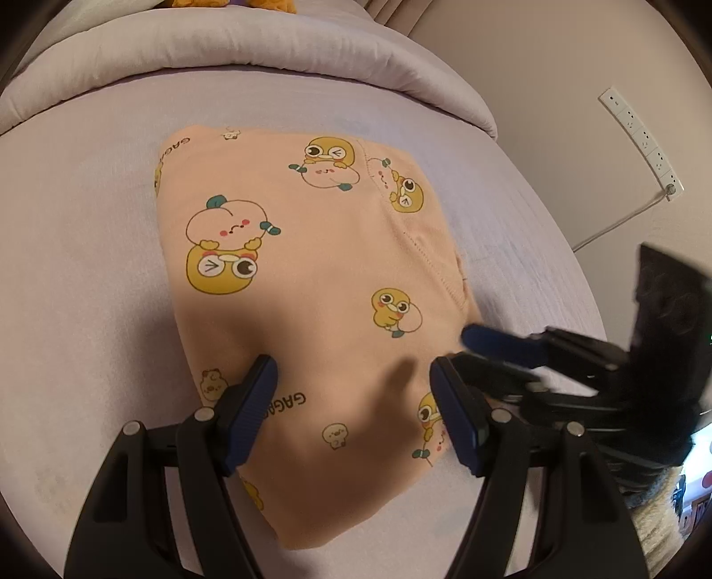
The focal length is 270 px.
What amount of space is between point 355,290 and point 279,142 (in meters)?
0.108

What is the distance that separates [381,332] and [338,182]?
9.2cm

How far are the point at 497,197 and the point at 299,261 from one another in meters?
0.335

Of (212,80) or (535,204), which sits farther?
(535,204)

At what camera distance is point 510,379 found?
0.394ft

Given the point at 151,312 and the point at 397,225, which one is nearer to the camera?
the point at 151,312

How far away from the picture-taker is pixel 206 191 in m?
0.118

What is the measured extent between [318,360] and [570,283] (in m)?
0.467

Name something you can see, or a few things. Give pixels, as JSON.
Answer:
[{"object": "bed sheet", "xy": [89, 249]}]

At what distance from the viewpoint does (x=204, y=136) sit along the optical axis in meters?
0.129

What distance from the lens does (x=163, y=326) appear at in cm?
10.3

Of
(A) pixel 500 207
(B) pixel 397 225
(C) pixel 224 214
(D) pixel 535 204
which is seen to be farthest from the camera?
(D) pixel 535 204

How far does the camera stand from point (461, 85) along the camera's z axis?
1.317 ft

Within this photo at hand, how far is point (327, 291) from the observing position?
0.410ft

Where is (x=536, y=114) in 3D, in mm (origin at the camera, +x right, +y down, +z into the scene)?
(631, -628, 653)

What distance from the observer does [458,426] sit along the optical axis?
78 mm

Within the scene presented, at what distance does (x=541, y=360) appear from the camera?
13.5 centimetres

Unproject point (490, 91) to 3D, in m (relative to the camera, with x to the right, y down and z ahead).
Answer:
(0.504, -0.764, 0.736)
